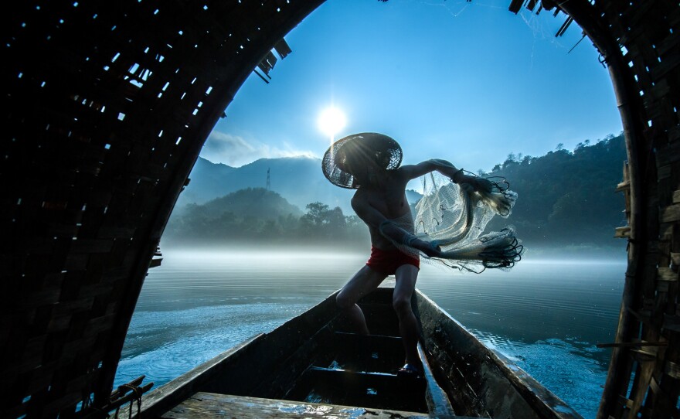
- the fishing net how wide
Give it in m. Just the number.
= 0.78
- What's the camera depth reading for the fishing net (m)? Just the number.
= 2.28
